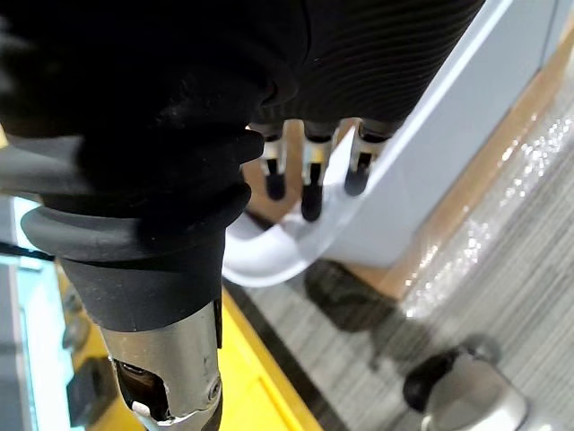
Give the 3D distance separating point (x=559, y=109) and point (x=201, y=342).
~729 millimetres
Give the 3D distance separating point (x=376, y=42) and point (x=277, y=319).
~693 millimetres
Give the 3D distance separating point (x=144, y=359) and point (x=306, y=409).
~432 millimetres
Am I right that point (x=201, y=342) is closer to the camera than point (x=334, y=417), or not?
Yes
